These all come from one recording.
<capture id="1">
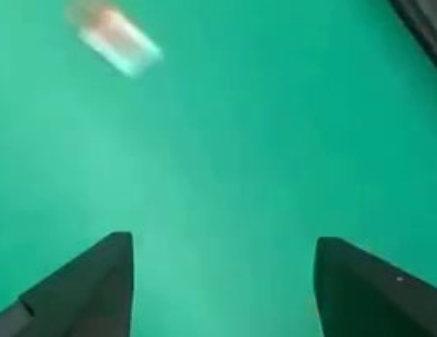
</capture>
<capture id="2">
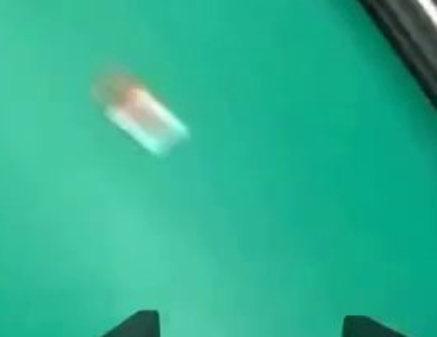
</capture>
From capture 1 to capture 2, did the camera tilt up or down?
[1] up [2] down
1
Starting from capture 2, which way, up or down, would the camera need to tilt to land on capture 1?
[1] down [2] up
1
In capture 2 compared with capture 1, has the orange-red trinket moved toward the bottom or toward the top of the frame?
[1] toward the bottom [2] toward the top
1
